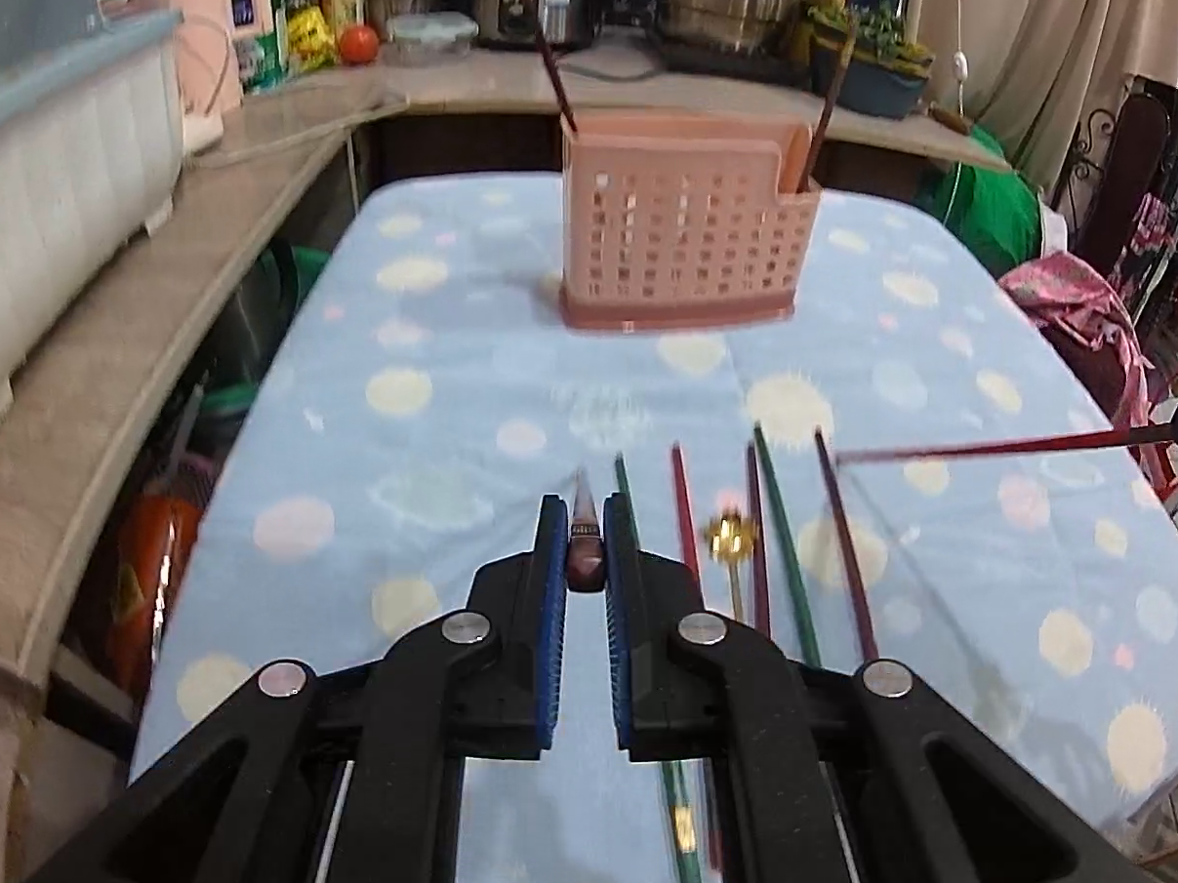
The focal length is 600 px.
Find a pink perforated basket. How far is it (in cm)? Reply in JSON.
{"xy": [682, 234], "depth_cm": 40.1}
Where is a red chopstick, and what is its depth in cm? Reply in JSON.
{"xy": [834, 495], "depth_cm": 32.9}
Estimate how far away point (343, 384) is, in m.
0.382
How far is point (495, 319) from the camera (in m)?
0.445
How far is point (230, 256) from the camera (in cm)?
38.4
